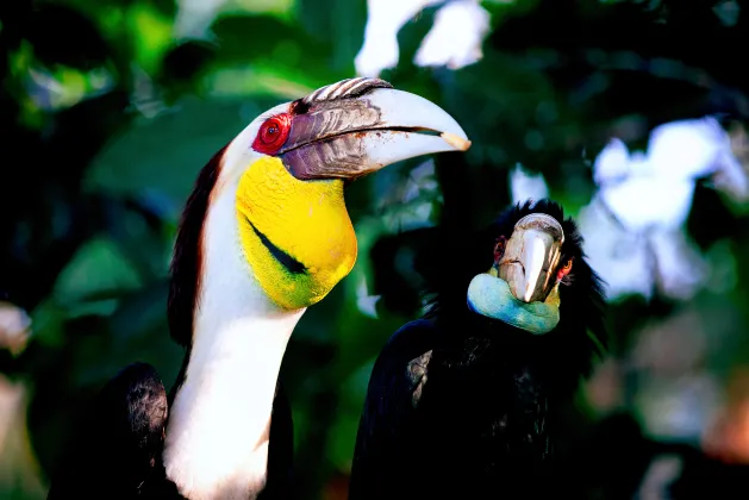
The point at x=347, y=349 or the female hornbill near x=484, y=367: which one is farther away from the camera?
Answer: The point at x=347, y=349
Give me the depth of the point at x=559, y=174. In centimeters, please.
Answer: Approx. 156 cm
Are the camera and the point at x=590, y=148 separated by more than 200 cm? Reply YES or NO.
Answer: NO
The point at x=545, y=158: less than 80 cm from camera? Reply YES or NO.
Answer: NO
Can you estimate how far the female hornbill near x=484, y=367 is from the point at x=590, y=148? In centimeters, please.
Answer: Approx. 51 cm
The point at x=545, y=158 is how far from the point at x=559, y=174? In centimeters, please.
Answer: Approx. 3 cm
